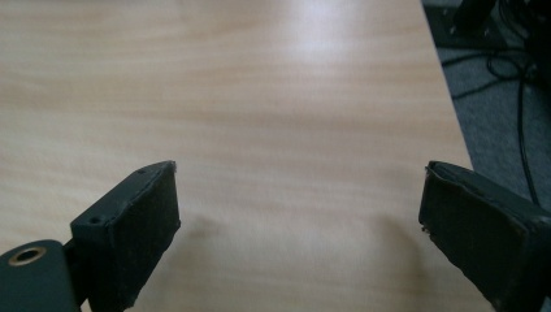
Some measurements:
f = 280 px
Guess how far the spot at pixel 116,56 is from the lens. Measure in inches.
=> 6 in
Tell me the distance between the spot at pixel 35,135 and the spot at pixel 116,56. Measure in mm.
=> 59 mm
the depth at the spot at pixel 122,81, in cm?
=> 15 cm
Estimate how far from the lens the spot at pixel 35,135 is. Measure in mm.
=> 132 mm
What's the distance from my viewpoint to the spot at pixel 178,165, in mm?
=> 123 mm
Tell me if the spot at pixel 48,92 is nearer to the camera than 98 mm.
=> no
